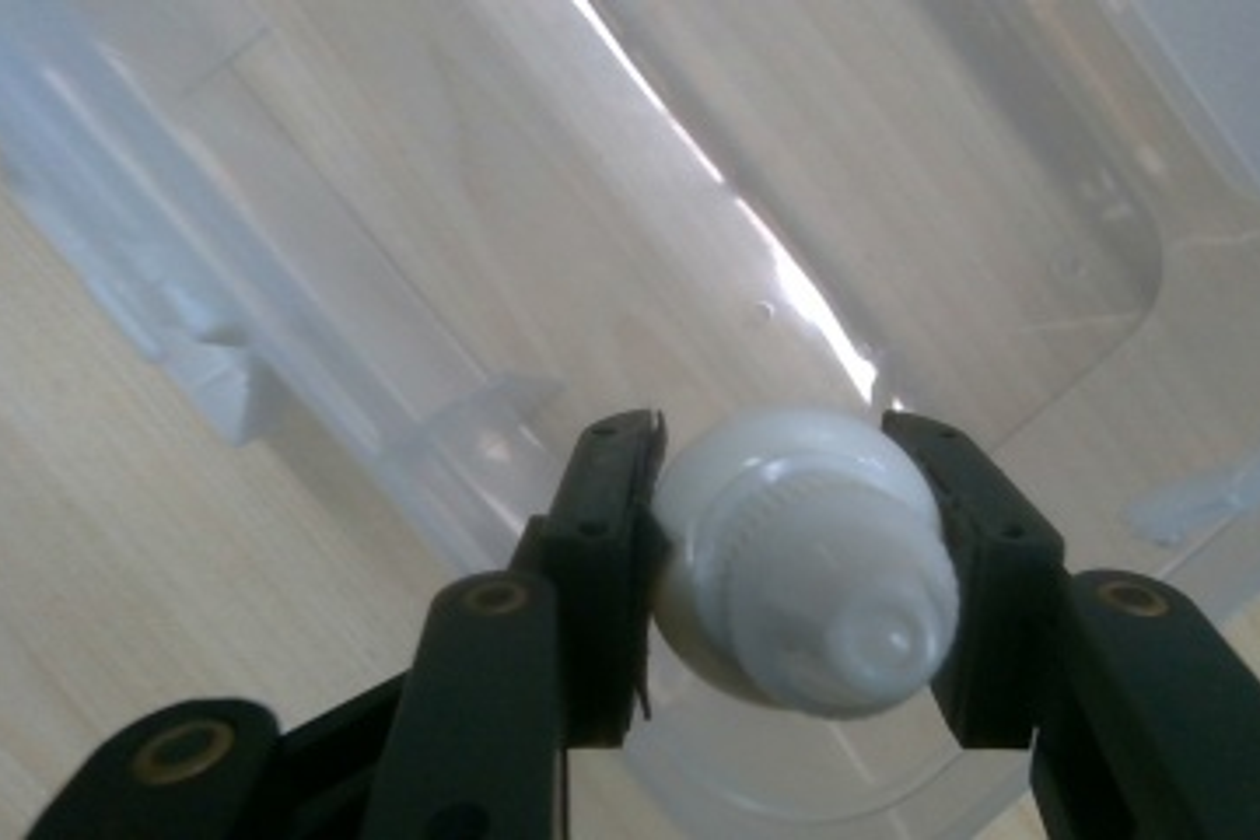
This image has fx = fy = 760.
<question>For the small white bottle at [803, 565], is its width over 7 cm? Return a boolean.</question>
<answer>False</answer>
<question>What depth would a depth sensor at the camera report for the small white bottle at [803, 565]? Answer in centimeters. Digits only.</question>
<answer>7.1</answer>
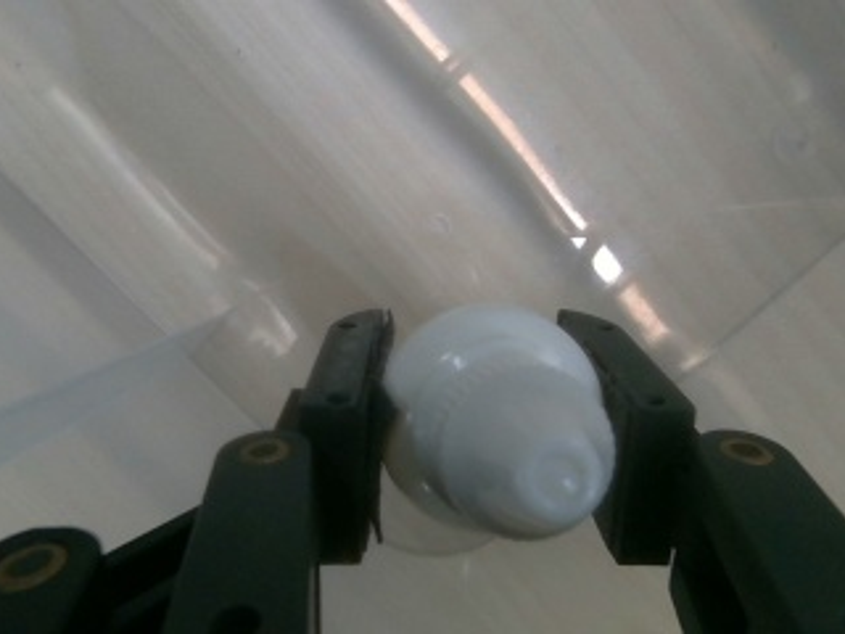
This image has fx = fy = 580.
<question>What depth would a depth sensor at the camera report for the white bottle at [500, 426]? Answer in centimeters. Digits only.</question>
<answer>7.1</answer>
